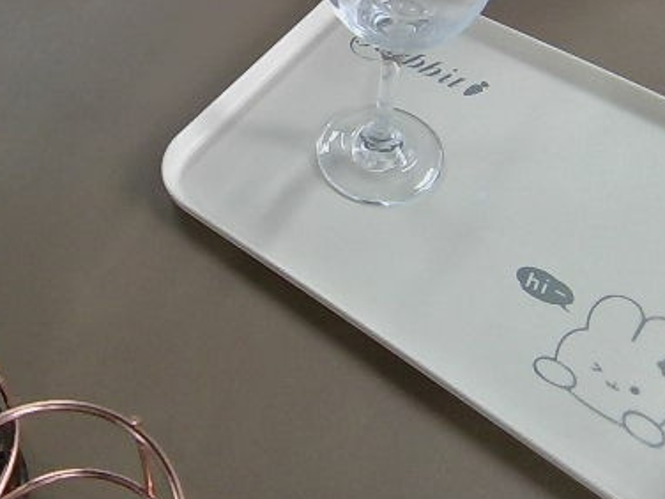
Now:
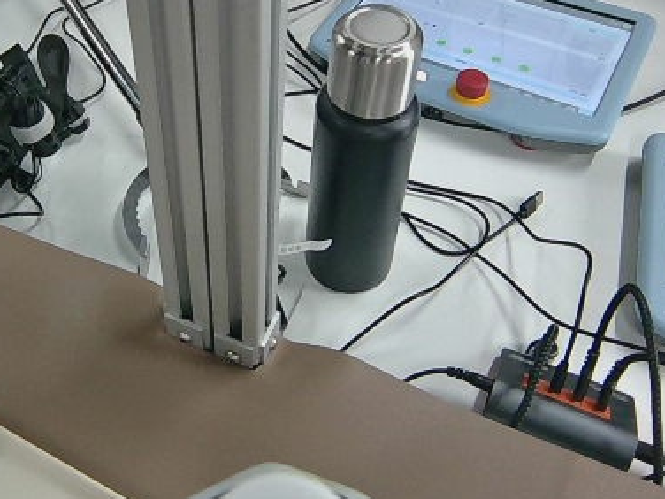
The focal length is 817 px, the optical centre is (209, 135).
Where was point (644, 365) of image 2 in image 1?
out of view
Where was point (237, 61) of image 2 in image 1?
out of view
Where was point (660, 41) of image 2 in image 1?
out of view
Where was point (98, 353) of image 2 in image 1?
out of view
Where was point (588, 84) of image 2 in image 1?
out of view
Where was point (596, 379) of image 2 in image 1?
out of view
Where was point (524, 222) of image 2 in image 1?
out of view
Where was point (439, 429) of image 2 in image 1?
out of view
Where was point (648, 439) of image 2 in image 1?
out of view
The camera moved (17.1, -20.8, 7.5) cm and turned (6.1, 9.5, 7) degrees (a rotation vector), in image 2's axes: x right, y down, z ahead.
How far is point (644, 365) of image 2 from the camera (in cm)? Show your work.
In image 1: out of view, so can't triangulate
Estimated depth ≈ 60.2 cm
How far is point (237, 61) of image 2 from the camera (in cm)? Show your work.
In image 1: out of view, so can't triangulate
Estimated depth ≈ 33.7 cm
